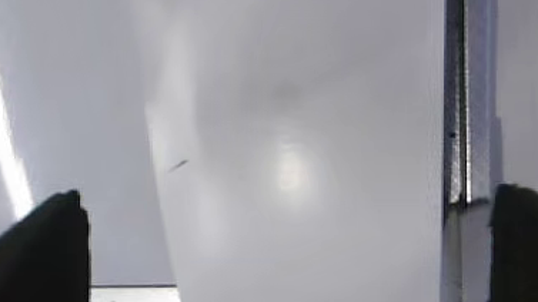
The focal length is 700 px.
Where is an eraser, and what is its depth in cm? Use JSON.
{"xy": [291, 57], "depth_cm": 13.4}
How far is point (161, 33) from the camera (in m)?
0.136
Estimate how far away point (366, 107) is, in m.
0.136
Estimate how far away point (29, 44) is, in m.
0.176
